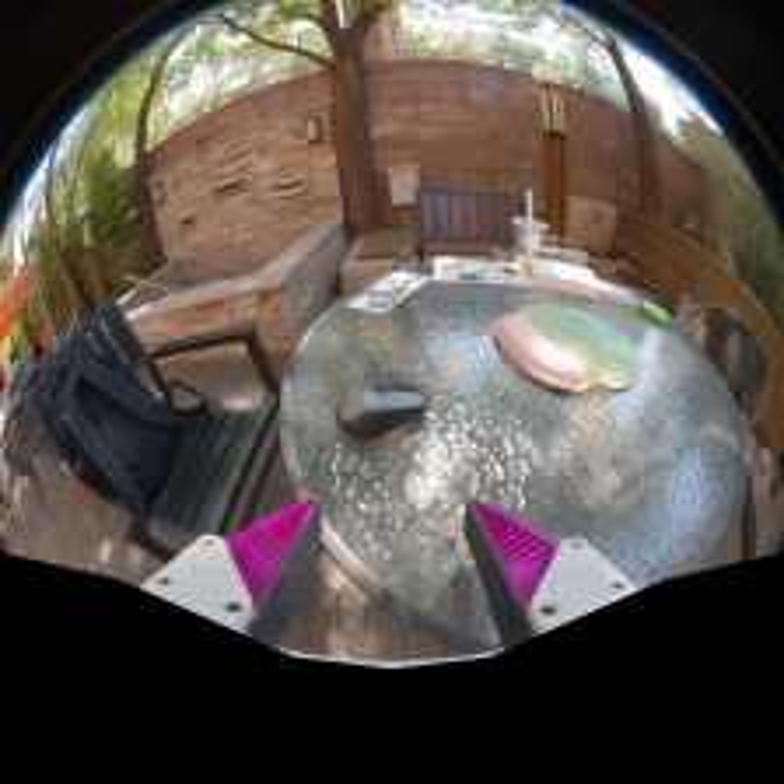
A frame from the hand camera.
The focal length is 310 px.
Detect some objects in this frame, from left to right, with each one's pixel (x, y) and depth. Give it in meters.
black computer mouse: [369, 411]; 0.293 m
white printed paper: [393, 288]; 0.569 m
brown wooden bench: [442, 215]; 1.154 m
white printed paper: [446, 267]; 0.645 m
clear plastic cup: [526, 239]; 0.606 m
colorful mouse pad: [565, 348]; 0.388 m

